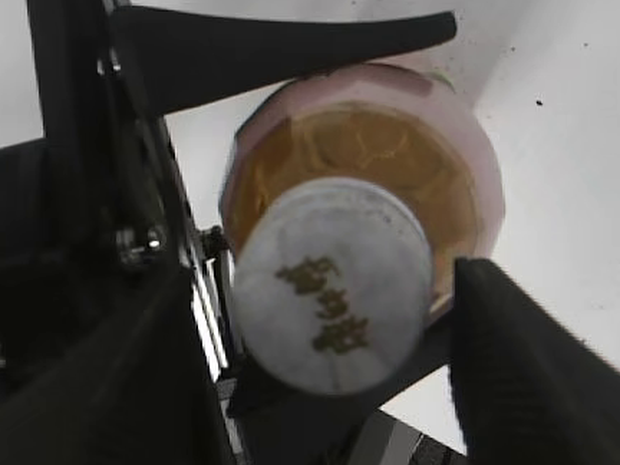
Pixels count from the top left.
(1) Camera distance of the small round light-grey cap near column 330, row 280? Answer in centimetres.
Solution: The depth is 8.8 centimetres.
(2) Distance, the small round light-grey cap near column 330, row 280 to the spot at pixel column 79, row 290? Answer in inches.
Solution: approx 1.9 inches
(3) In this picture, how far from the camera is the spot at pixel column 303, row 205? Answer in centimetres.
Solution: It's 9.0 centimetres away.
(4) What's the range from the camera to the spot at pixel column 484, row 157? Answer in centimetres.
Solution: 13.1 centimetres from the camera.
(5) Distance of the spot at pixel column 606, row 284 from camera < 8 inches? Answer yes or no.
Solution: No.
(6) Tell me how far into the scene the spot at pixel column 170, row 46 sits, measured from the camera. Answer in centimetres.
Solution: Looks like 12.1 centimetres.
